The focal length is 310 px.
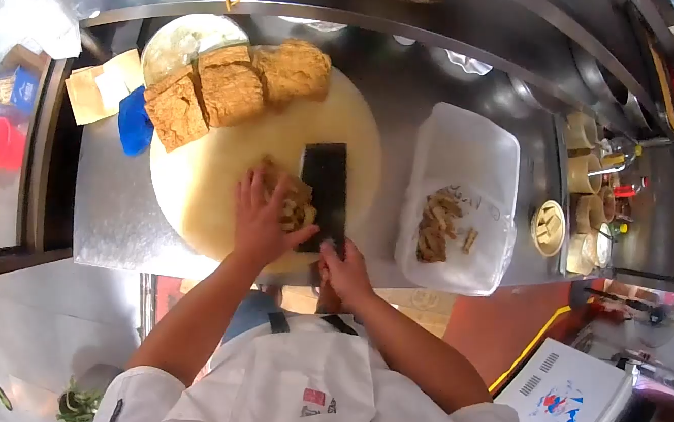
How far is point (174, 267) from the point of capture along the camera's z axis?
4.488 ft

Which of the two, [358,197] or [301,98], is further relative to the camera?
[358,197]

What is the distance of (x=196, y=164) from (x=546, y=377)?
7.678ft

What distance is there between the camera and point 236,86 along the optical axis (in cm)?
51.1

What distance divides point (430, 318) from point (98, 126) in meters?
1.821

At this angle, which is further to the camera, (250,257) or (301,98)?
(301,98)

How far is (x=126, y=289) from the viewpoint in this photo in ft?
4.105

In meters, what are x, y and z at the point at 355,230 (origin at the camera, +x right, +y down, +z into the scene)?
(0.040, 0.040, 0.652)

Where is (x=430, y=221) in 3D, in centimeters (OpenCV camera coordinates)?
(21.7, 2.4, 69.8)

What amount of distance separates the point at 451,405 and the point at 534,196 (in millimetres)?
792

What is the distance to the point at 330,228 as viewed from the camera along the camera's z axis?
59.7 centimetres

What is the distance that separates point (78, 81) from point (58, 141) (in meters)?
0.200

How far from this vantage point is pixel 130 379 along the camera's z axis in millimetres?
266

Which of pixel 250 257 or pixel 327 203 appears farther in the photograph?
pixel 327 203

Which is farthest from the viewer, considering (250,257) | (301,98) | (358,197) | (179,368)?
(358,197)

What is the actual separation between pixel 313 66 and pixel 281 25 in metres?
0.228

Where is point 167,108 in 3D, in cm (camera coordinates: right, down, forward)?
(-31.4, -19.9, 50.3)

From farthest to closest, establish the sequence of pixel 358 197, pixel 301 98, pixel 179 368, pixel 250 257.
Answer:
1. pixel 358 197
2. pixel 301 98
3. pixel 250 257
4. pixel 179 368

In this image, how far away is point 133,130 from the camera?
1.870 ft

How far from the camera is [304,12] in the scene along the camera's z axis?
659 millimetres

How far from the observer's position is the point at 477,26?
2.943ft

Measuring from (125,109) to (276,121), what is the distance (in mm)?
360

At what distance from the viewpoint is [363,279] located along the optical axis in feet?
1.775
